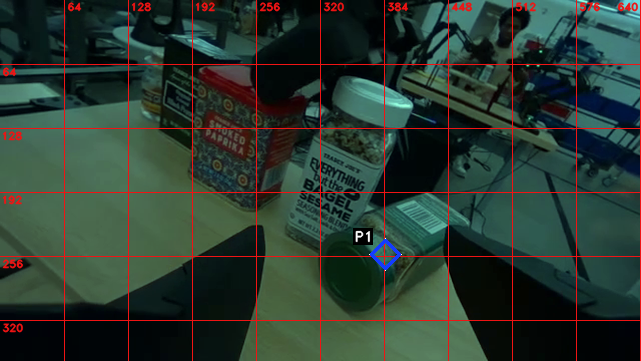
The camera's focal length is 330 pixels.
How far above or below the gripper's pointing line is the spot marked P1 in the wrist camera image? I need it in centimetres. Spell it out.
four centimetres down
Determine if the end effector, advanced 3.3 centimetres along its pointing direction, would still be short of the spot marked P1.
yep
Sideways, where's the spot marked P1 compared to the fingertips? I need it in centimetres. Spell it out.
two centimetres to the right
